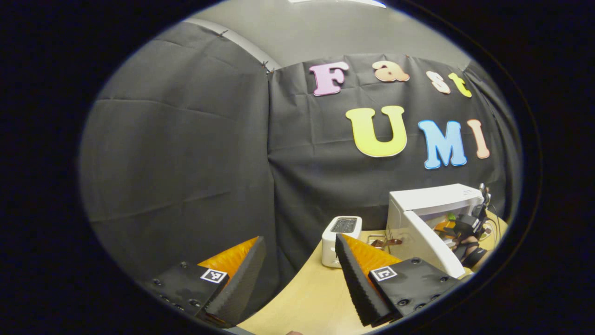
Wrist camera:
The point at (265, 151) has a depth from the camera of 911 mm.
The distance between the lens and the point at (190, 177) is 480 mm.
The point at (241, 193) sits 705 mm from the camera.
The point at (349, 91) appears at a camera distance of 794 mm.
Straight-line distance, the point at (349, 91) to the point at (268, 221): 1065 mm.
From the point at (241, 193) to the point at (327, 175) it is 467 mm.
